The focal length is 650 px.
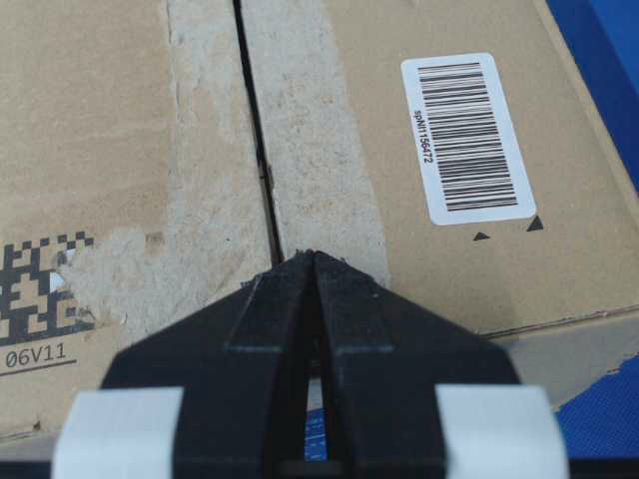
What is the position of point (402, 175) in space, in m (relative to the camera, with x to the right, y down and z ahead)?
(0.024, -0.020, 0.177)

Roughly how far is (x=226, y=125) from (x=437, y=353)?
0.12 metres

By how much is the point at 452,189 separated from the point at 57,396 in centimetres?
11.3

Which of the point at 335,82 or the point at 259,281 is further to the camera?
the point at 335,82

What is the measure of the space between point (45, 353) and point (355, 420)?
0.11 meters

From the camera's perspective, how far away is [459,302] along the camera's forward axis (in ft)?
0.53

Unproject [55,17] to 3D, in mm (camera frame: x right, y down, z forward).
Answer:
(-84, -75, 209)

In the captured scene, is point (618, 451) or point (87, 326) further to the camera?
point (618, 451)

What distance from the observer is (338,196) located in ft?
0.57

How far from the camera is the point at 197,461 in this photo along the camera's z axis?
7.8 cm

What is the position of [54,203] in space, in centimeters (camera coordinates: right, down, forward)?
(-7.2, -1.3, 18.0)

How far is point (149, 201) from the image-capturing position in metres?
0.18

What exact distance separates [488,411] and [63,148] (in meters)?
0.15

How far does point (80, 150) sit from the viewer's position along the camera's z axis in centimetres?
18.7

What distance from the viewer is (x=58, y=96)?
19.5 centimetres

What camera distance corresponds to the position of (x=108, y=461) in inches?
3.05

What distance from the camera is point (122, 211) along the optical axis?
0.584ft

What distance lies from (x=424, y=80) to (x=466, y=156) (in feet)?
0.09

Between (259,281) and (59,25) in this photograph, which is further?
(59,25)

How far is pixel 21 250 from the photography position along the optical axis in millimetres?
173
